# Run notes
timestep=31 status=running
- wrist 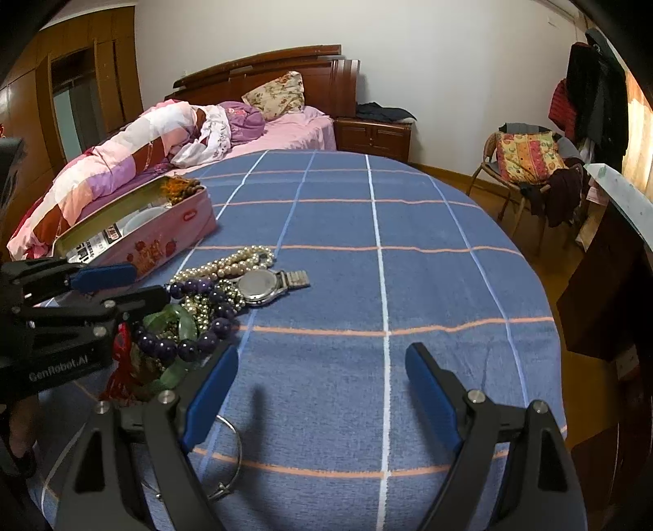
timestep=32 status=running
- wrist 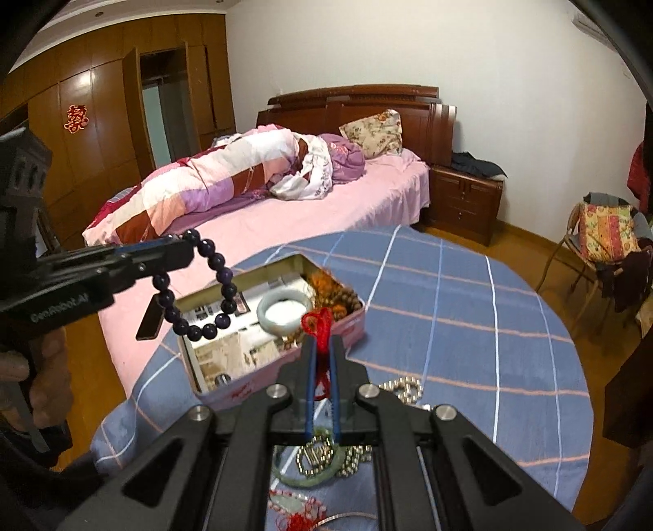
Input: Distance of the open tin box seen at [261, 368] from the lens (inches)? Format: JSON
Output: {"estimate_in": 8.3}
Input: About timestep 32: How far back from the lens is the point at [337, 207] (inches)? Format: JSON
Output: {"estimate_in": 38.3}
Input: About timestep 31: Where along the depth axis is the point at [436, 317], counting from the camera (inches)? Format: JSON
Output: {"estimate_in": 6.2}
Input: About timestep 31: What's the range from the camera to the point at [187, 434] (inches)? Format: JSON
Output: {"estimate_in": 2.2}
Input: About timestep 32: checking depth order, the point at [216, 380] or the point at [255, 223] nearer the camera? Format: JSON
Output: {"estimate": "point at [216, 380]"}
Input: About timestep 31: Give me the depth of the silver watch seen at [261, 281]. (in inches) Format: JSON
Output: {"estimate_in": 7.4}
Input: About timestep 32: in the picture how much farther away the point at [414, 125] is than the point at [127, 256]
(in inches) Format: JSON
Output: {"estimate_in": 54.1}
